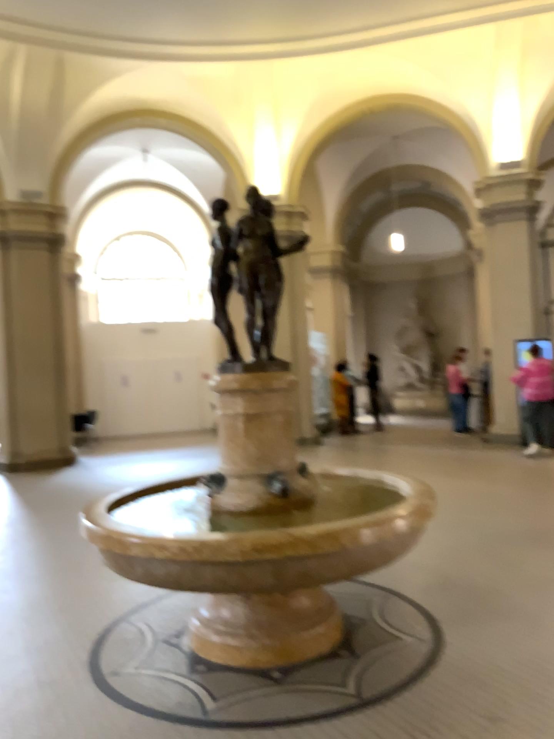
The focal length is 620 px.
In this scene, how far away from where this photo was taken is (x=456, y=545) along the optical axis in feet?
15.9

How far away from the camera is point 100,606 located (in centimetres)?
410

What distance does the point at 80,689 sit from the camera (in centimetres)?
304

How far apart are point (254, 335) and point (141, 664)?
6.09 feet

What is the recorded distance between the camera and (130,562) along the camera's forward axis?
2.91m

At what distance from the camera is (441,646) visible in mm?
3248

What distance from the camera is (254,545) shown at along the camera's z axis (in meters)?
2.67

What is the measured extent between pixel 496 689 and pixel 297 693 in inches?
35.5

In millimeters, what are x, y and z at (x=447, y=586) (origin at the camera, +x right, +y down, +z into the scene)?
(1112, 1438, 4105)

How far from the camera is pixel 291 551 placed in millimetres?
2689

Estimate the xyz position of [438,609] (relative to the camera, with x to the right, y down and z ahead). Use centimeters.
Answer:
(97, 145, 375)

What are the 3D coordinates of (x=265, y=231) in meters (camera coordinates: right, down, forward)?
(-0.07, -0.76, 3.47)

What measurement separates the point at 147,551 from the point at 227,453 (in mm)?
830

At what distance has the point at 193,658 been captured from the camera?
328 cm

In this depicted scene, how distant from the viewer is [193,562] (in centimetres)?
271

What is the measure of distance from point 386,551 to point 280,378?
110 cm

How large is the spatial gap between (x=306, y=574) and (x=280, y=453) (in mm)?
873
